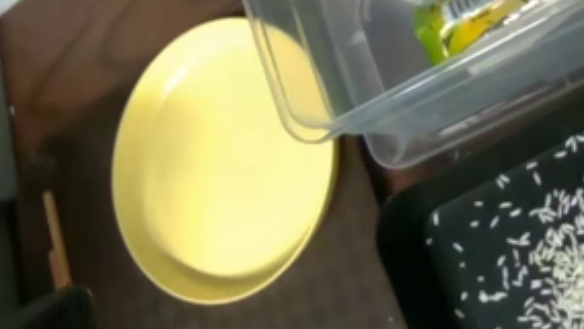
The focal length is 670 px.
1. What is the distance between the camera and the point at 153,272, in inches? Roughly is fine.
The camera is 19 in from the point at 153,272.
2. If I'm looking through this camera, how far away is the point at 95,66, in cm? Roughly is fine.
Depth: 57 cm.
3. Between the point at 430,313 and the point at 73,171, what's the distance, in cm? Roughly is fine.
Just about 32 cm.
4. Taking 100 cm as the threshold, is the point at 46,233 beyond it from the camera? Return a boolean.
False
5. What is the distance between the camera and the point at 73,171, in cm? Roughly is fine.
The camera is 56 cm from the point at 73,171.
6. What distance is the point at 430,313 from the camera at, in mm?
368 mm, roughly.
